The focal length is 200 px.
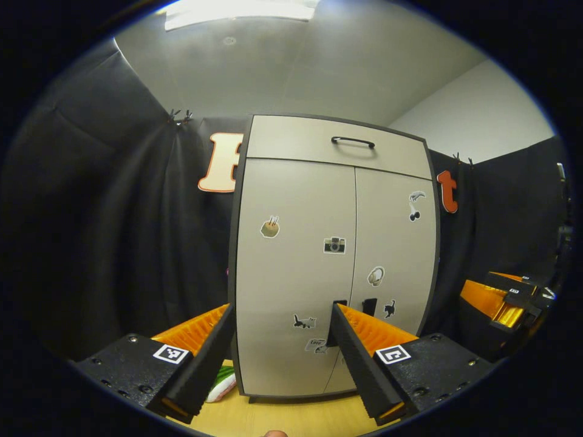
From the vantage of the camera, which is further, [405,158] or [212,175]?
[212,175]

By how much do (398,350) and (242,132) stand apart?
100.0 centimetres

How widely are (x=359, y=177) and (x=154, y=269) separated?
0.827 metres

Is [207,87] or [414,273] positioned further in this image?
[207,87]

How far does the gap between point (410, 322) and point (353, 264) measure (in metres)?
0.304

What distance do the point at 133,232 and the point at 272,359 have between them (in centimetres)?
64.3

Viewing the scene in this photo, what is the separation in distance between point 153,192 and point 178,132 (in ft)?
1.369

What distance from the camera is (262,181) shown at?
0.436 meters

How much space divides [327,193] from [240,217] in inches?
8.17

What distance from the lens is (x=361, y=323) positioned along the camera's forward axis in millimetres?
114

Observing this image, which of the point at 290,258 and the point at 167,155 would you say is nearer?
the point at 290,258

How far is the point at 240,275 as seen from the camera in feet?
1.310

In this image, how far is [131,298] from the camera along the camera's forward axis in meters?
0.444

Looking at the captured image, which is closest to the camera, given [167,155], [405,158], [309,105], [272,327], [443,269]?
[272,327]

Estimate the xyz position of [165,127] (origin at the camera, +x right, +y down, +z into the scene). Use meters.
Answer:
(-0.582, -0.485, 0.672)

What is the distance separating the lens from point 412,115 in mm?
1557

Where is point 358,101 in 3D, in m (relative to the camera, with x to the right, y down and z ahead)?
(0.741, -1.438, 1.660)

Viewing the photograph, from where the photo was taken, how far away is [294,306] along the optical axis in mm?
399

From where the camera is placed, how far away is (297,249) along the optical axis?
418mm

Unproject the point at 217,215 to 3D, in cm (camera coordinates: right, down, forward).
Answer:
(-31.0, -1.3, 77.4)

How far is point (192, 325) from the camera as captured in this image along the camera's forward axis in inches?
3.95

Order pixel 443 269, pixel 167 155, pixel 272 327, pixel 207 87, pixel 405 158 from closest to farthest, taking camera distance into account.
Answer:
pixel 272 327 < pixel 405 158 < pixel 443 269 < pixel 167 155 < pixel 207 87

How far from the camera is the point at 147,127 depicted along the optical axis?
1.749 feet
